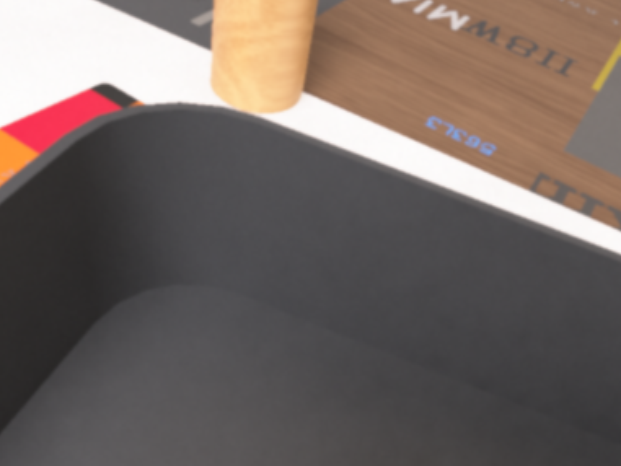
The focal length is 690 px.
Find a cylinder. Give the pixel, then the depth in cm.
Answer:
(264, 10), 23.9 cm

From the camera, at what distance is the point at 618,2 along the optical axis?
426 millimetres

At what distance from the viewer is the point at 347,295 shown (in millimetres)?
179

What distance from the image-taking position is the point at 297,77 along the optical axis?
263 millimetres

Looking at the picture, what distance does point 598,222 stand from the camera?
0.836ft

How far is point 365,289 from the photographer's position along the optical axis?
17.5 centimetres

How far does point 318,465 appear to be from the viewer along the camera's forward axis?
0.158 meters

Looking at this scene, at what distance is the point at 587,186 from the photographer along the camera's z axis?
27.1 centimetres

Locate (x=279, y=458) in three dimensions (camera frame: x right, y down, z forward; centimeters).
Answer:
(-0.7, 5.3, 15.8)

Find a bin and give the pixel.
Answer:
(282, 356)

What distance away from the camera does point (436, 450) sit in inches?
6.52

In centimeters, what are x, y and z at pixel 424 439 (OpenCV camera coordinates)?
(2.9, 5.2, 16.8)
